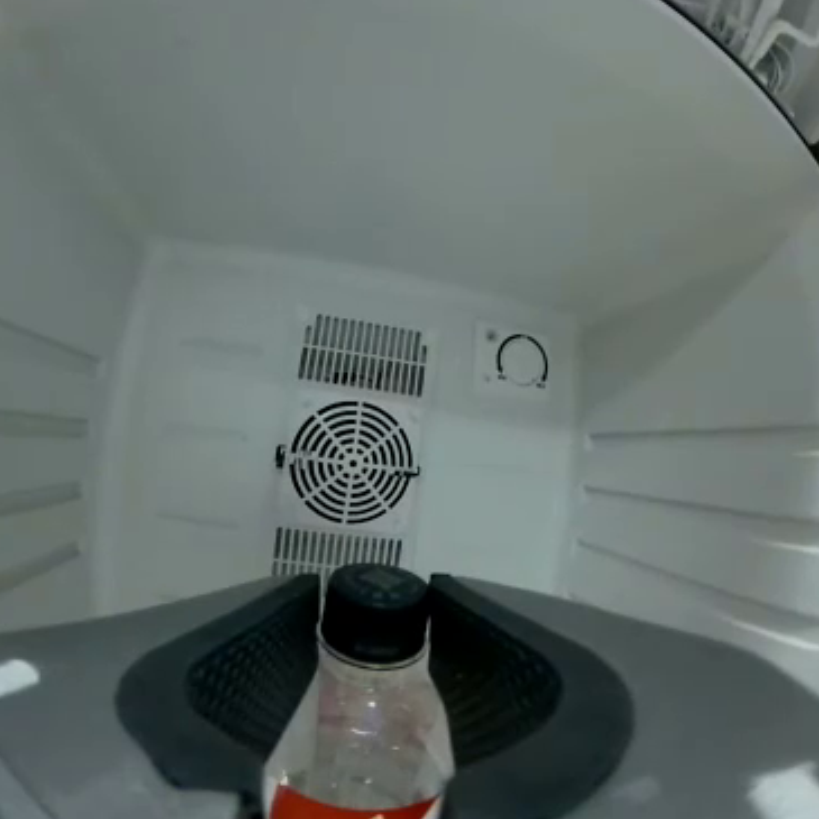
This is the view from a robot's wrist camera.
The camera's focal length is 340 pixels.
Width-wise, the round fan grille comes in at 8.3 centimetres.
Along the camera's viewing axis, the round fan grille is 22.7 centimetres out.
